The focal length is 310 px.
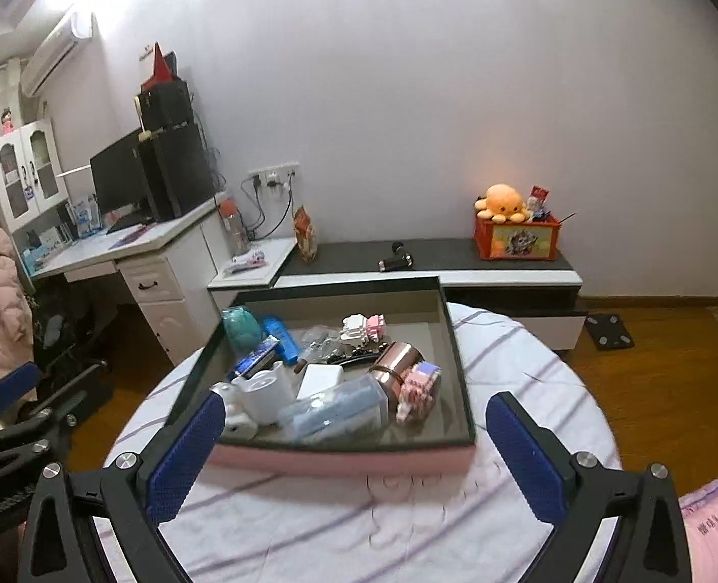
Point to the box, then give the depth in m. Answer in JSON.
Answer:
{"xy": [344, 457], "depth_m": 0.214}

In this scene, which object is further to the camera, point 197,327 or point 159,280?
point 197,327

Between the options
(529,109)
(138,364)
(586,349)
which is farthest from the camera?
(138,364)

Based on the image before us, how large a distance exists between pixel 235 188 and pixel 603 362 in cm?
186.3

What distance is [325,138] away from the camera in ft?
3.82

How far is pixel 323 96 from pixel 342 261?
2.248 feet

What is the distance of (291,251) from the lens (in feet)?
4.33

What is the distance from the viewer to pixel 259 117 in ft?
3.71

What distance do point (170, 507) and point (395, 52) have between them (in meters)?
1.32

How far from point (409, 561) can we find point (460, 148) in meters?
1.27

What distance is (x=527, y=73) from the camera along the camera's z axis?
0.87 meters

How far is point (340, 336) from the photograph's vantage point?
38.3 centimetres

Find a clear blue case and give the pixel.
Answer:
(334,409)

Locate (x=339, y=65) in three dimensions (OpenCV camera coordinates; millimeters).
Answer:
(-70, -884, 983)

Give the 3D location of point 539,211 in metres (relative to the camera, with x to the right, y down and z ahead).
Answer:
(0.733, -0.335, 1.096)

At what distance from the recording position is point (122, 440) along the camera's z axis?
0.27 metres

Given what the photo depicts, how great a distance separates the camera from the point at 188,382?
284 mm

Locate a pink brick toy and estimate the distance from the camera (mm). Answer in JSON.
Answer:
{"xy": [418, 390], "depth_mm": 254}

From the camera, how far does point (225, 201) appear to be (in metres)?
1.26

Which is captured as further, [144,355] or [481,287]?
[144,355]
